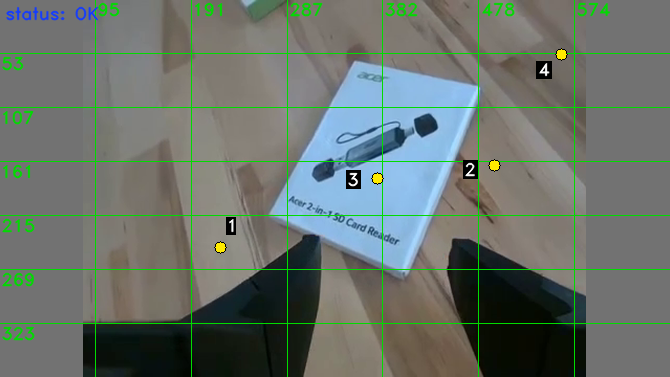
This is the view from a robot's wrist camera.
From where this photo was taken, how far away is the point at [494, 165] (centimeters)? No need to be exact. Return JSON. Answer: {"estimate_cm": 19}
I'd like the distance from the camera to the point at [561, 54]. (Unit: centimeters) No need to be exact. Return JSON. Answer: {"estimate_cm": 20}
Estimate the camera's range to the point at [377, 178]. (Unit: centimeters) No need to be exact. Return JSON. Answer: {"estimate_cm": 19}
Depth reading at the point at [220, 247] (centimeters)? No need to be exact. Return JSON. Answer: {"estimate_cm": 22}
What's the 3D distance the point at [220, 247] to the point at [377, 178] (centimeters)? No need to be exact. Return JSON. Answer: {"estimate_cm": 11}
